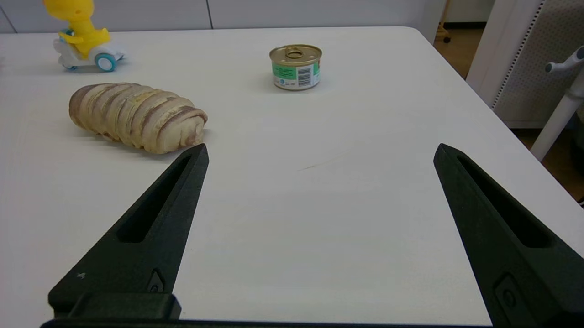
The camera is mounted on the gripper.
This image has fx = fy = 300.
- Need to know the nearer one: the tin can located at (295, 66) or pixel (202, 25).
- The tin can located at (295, 66).
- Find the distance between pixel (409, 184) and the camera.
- 29.1 cm.
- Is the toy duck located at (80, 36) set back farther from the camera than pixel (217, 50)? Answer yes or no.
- No.
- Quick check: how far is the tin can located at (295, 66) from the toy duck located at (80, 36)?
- 31.9 cm.
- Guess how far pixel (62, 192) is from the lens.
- 29.3 cm.
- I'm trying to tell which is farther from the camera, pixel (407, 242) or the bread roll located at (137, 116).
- The bread roll located at (137, 116).
